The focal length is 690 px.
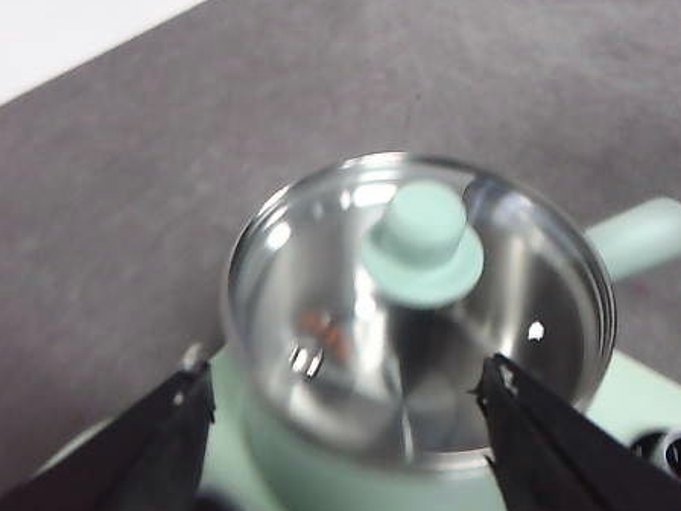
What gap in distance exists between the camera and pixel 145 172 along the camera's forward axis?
1.849 feet

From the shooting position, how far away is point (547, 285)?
30.7 centimetres

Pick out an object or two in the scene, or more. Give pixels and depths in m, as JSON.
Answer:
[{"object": "lid", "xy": [421, 247], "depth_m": 0.258}]

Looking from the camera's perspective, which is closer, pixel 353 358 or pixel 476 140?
pixel 353 358

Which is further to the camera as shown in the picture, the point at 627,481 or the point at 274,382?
the point at 274,382

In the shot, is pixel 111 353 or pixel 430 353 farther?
pixel 111 353

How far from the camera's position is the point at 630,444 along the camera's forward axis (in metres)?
0.340

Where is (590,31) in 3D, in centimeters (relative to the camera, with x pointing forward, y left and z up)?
(71.5, -26.4, 23.7)

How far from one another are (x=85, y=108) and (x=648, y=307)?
1.621 feet

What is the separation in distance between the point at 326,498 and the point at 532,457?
19.2cm

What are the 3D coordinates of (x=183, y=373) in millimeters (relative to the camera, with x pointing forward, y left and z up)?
(115, 26, -19)

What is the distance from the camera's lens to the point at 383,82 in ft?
2.153

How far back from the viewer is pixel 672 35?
709 millimetres

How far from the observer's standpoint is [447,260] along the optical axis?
0.870ft

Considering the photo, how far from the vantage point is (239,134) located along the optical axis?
1.964 ft

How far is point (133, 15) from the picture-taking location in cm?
70.2

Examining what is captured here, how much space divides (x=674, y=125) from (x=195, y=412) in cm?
60.2

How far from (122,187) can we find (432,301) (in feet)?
1.188
